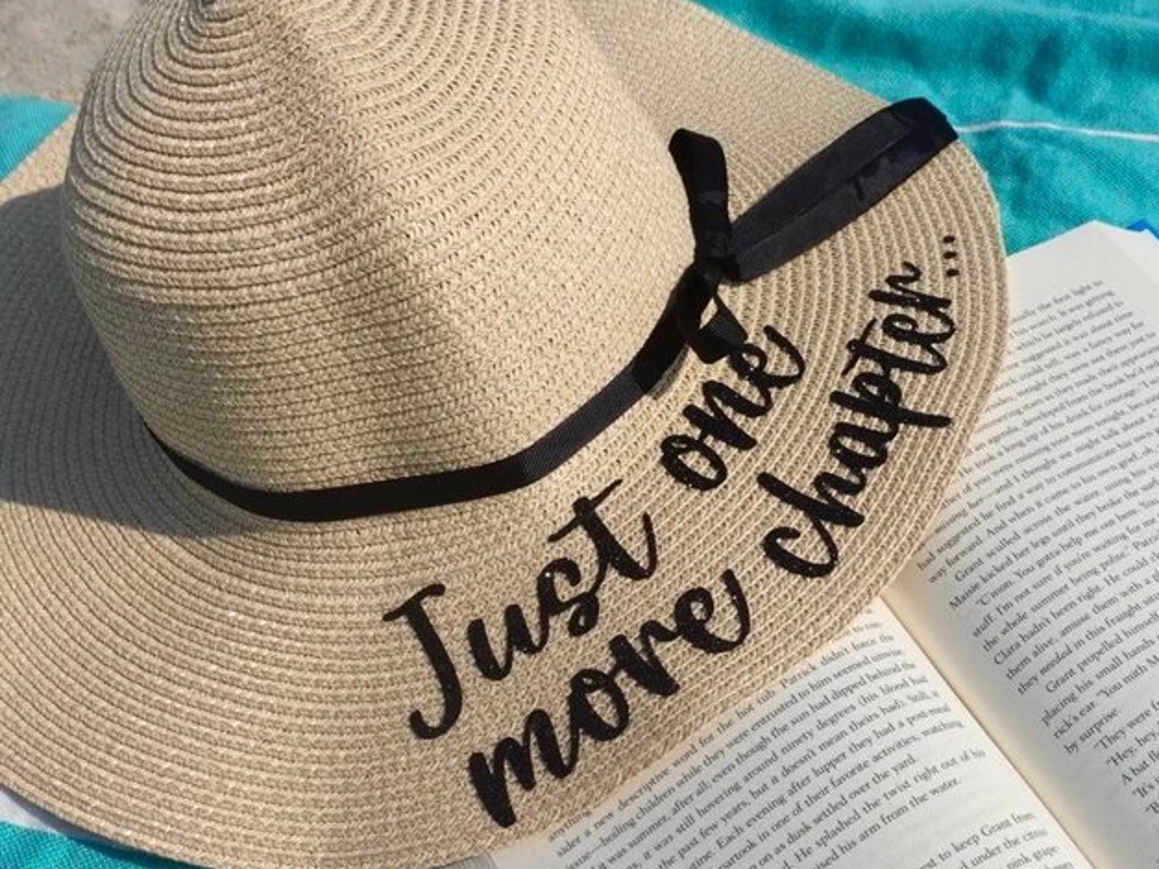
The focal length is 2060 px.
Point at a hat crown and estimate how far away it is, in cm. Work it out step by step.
Pixel: (363, 208)
Opposite edges: (63, 196), (684, 219)
Apparent size = √((684 - 63)² + (219 - 196)²) = 621 px
Actual size ≈ 16.7 cm
Distance = focal length × actual size / apparent size = 2060 × 16.7 / 621 = 55.4 cm
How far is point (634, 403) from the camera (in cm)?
61.2
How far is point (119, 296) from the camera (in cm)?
55.6
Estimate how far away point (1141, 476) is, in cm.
63.6
